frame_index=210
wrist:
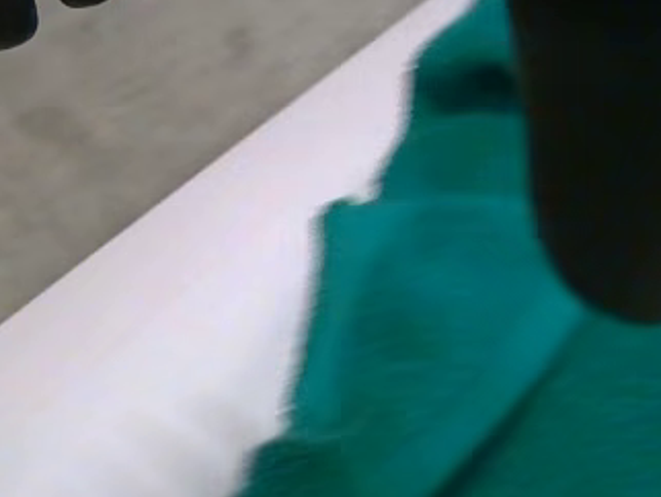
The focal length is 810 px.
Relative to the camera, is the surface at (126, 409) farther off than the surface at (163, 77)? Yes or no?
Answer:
No.
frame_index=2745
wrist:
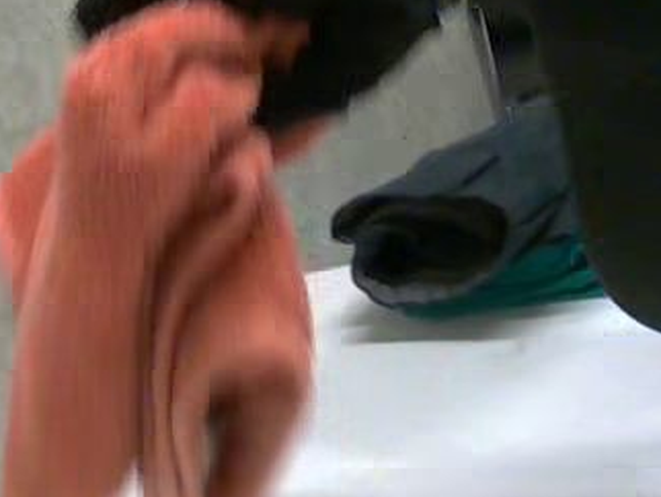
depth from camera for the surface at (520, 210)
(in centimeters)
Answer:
56.7 centimetres.
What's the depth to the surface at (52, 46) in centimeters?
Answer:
79.7 centimetres.
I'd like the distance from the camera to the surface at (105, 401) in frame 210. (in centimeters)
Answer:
41.0 centimetres.
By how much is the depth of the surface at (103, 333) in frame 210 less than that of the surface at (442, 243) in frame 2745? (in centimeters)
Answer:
14.1 centimetres.
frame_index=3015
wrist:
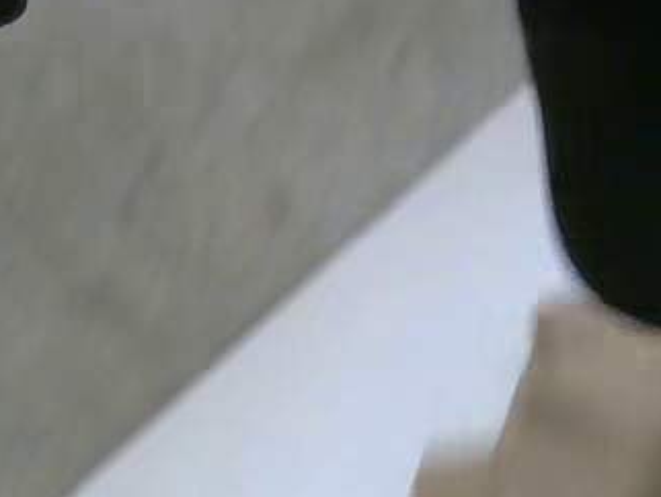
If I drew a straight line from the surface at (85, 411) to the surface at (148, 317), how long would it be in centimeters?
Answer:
8.8 centimetres.
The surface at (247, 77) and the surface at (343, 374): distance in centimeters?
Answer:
30.0 centimetres.
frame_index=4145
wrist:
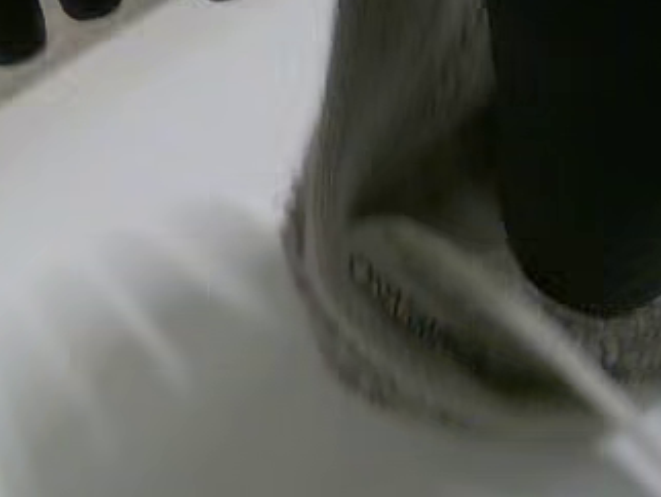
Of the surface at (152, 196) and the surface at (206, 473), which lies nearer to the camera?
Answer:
The surface at (206, 473).
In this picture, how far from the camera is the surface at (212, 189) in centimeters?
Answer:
39.3 centimetres.
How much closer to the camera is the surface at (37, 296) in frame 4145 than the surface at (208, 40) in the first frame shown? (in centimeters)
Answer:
29.7 centimetres.
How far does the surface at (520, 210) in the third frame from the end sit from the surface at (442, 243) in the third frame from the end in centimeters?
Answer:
7.5 centimetres.
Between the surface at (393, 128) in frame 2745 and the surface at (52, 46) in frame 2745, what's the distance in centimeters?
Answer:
69.1 centimetres.
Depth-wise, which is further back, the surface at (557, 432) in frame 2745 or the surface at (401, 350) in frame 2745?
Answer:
The surface at (401, 350) in frame 2745.
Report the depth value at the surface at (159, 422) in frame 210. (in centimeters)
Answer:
37.2 centimetres.
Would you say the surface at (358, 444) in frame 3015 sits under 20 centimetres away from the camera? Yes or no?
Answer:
No.
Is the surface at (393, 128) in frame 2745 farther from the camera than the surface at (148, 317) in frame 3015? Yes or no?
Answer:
Yes.
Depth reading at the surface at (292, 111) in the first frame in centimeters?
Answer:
69.9 centimetres.
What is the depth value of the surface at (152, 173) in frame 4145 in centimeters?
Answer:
41.9 centimetres.
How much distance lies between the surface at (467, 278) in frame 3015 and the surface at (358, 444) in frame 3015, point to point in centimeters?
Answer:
15.8 centimetres.
